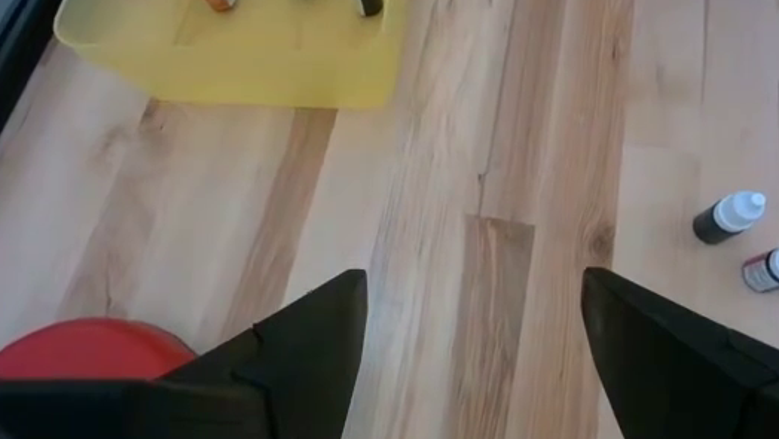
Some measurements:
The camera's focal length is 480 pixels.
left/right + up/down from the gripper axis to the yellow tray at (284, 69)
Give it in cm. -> 9.3 cm to the left / 3.7 cm up
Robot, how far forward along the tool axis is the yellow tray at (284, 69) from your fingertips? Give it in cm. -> about 17.7 cm
